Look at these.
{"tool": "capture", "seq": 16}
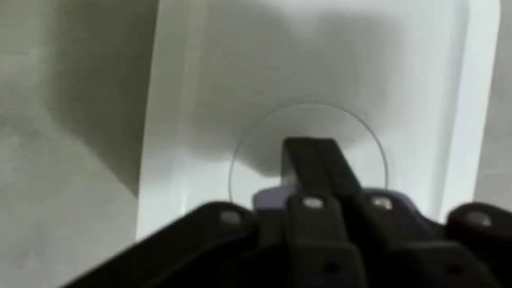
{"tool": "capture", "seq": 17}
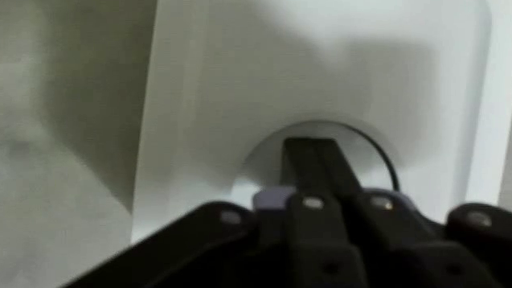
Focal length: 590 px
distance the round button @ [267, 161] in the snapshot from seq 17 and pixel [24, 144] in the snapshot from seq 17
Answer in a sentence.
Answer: The direct distance between the round button @ [267, 161] in the snapshot from seq 17 and pixel [24, 144] in the snapshot from seq 17 works out to 20.1 centimetres.
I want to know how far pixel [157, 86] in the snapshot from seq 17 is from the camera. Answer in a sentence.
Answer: Pixel [157, 86] in the snapshot from seq 17 appears at a camera distance of 15.6 centimetres.
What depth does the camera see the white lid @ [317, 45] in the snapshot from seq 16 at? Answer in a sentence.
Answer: The white lid @ [317, 45] in the snapshot from seq 16 appears at a camera distance of 17.8 centimetres.
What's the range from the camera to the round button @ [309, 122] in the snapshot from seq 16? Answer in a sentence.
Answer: The camera sees the round button @ [309, 122] in the snapshot from seq 16 at a depth of 18.4 centimetres.
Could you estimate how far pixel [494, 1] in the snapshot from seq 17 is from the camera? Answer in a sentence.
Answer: Looking through the camera, pixel [494, 1] in the snapshot from seq 17 is about 16.6 centimetres away.
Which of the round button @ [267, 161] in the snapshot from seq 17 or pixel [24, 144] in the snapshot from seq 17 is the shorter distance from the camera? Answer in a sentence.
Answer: Of the round button @ [267, 161] in the snapshot from seq 17 and pixel [24, 144] in the snapshot from seq 17, the shallower in depth is the round button @ [267, 161] in the snapshot from seq 17.
